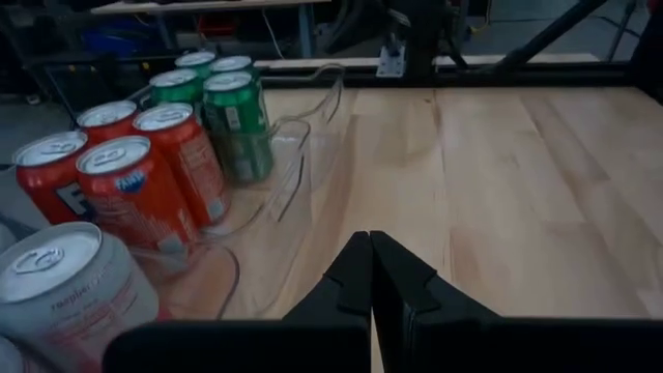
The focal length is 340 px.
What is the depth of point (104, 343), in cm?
18.3
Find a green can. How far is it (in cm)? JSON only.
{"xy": [197, 61], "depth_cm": 43.7}
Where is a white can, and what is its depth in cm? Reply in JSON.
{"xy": [77, 291], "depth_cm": 16.8}
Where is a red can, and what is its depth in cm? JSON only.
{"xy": [130, 188], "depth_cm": 25.6}
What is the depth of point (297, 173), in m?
0.441
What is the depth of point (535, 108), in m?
0.533
